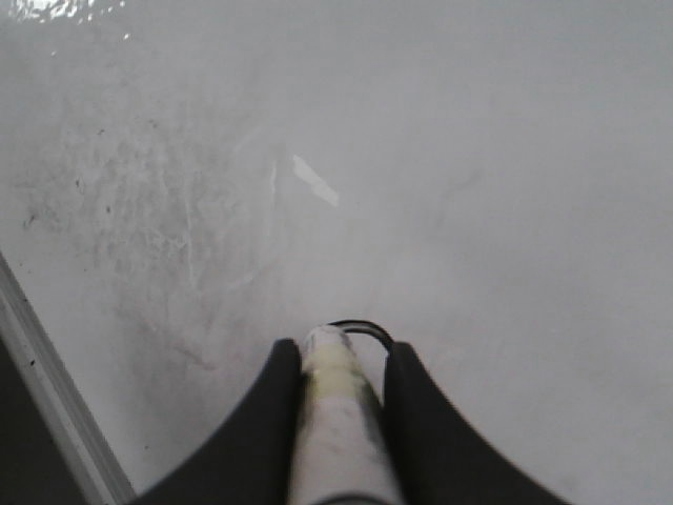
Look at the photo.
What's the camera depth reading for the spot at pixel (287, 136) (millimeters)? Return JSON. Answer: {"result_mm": 200}
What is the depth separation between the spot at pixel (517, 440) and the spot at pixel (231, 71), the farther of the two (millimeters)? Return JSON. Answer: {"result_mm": 64}
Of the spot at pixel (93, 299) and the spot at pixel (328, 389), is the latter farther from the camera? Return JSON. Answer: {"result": false}
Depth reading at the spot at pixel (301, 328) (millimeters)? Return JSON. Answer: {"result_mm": 186}
